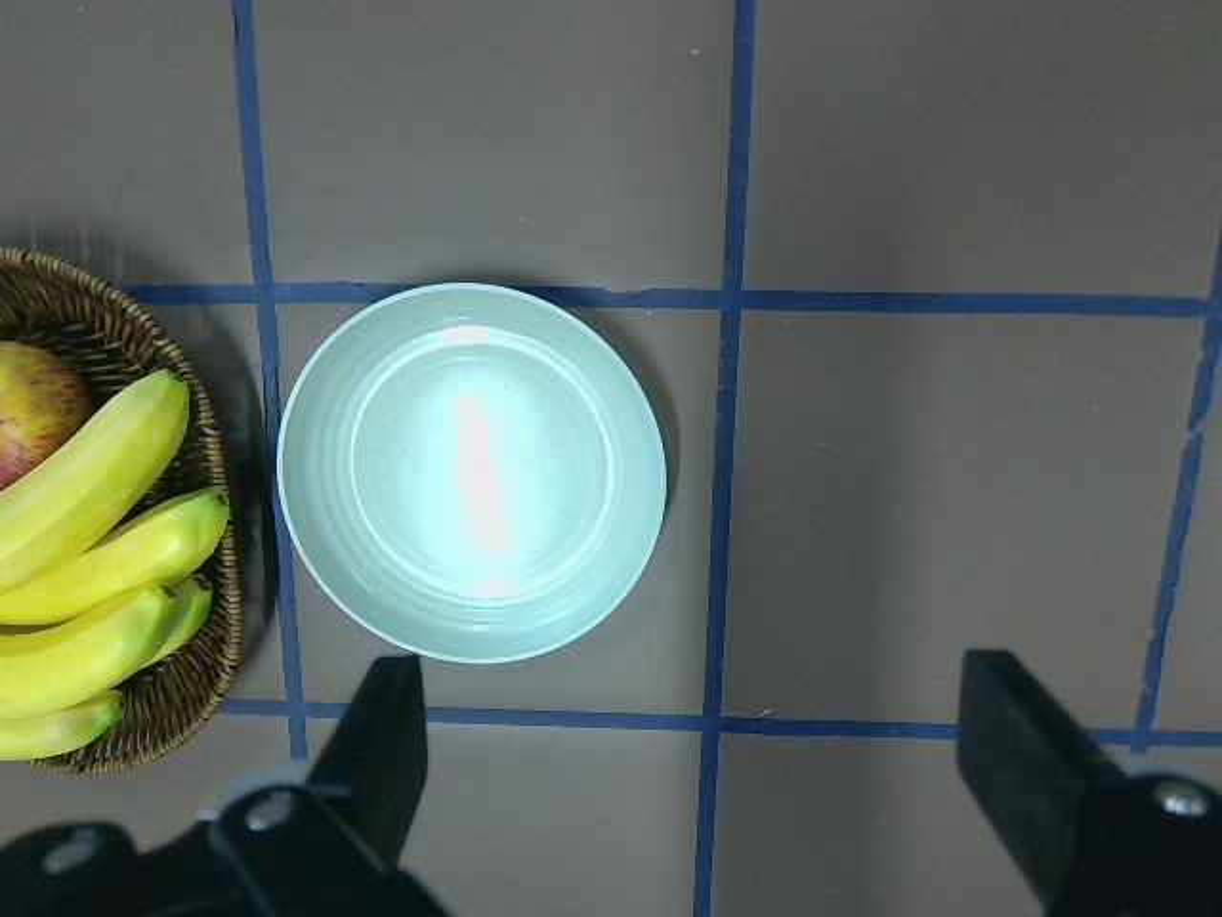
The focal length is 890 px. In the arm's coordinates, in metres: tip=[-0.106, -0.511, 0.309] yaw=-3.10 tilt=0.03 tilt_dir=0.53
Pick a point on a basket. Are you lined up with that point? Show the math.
Basket: at (58, 306)
Where the gripper would land: (676, 400)
Offset right in the image ≈ -0.310 m
Offset up in the image ≈ 0.053 m
Image right, in the arm's axes = (cos(yaw), sin(yaw)) = (cos(-3.10), sin(-3.10)) = (-0.999, -0.042)
Image up, in the arm's axes = (-sin(yaw), cos(yaw)) = (0.042, -0.999)
Move = offset right × image right + offset up × image up = -0.310 × (-0.999, -0.042) + 0.053 × (0.042, -0.999) = (0.312, -0.040) m
Target = tip + move = (-0.106, -0.511) + (0.312, -0.040) = (0.206, -0.551) m
Distance to move = √(0.312² + (-0.040)²) = 0.315 m
Lined up (within 0.02 m)? 0.315 ≥ 0.02, so no
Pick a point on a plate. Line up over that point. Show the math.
Plate: at (472, 463)
Where the gripper would land: (676, 400)
Offset right in the image ≈ -0.106 m
Offset up in the image ≈ -0.032 m
Image right, in the arm's axes = (cos(yaw), sin(yaw)) = (cos(-3.10), sin(-3.10)) = (-0.999, -0.042)
Image up, in the arm's axes = (-sin(yaw), cos(yaw)) = (0.042, -0.999)
Move = offset right × image right + offset up × image up = -0.106 × (-0.999, -0.042) + (-0.032) × (0.042, -0.999) = (0.105, 0.036) m
Target = tip + move = (-0.106, -0.511) + (0.105, 0.036) = (-0.001, -0.475) m
Distance to move = √(0.105² + 0.036²) = 0.111 m
Lined up to begin with (within 0.02 m)? 0.111 ≥ 0.02, so no
